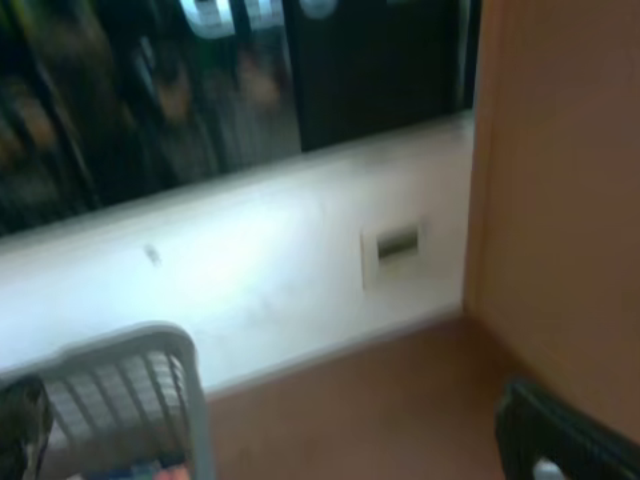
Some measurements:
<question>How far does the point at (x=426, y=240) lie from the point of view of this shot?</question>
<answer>32.6 inches</answer>
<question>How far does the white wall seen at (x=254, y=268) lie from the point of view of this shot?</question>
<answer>28.4 inches</answer>
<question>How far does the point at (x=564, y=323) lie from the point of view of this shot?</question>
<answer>28.1 inches</answer>
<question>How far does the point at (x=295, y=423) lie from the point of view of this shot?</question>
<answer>29.9 inches</answer>
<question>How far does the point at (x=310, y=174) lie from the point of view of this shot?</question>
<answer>26.5 inches</answer>
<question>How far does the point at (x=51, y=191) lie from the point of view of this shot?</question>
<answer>21.3 inches</answer>
